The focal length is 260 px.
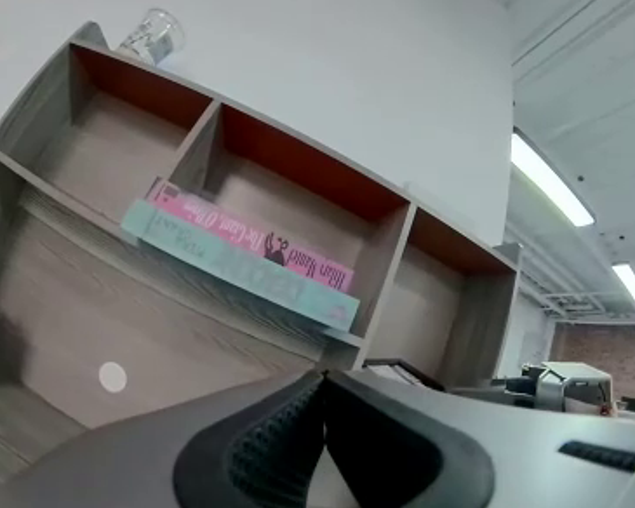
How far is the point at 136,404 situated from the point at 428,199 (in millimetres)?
663

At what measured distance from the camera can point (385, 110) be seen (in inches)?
21.01

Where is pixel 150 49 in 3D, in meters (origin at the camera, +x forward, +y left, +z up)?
(0.323, 0.277, 0.335)

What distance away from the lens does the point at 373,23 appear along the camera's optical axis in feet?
1.89

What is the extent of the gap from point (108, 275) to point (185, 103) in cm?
29.4

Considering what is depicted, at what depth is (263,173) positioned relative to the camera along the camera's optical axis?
1.450 ft

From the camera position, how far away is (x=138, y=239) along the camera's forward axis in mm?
251

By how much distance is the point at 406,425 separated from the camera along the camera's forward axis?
65 millimetres

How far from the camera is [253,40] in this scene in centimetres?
47.2

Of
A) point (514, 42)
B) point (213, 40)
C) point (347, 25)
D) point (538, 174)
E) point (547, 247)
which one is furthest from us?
point (547, 247)

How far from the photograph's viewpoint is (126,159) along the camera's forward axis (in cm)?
38.0

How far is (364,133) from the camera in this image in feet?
1.67

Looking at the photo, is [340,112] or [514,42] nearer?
[340,112]

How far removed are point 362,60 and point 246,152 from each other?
1.297ft

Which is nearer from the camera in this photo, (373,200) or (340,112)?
(373,200)

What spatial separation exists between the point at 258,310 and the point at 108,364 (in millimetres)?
263

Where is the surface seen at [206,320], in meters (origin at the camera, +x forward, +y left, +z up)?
(0.386, 0.173, -0.104)

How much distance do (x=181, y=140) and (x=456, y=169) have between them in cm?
59.2

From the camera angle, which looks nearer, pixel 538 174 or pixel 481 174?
pixel 481 174

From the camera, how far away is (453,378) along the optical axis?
43.8 cm

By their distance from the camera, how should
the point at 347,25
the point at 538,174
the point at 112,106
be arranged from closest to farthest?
the point at 112,106
the point at 347,25
the point at 538,174

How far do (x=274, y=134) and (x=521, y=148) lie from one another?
1.73 m

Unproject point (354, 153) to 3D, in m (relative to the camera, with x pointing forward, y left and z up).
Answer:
(0.496, -0.072, 0.198)
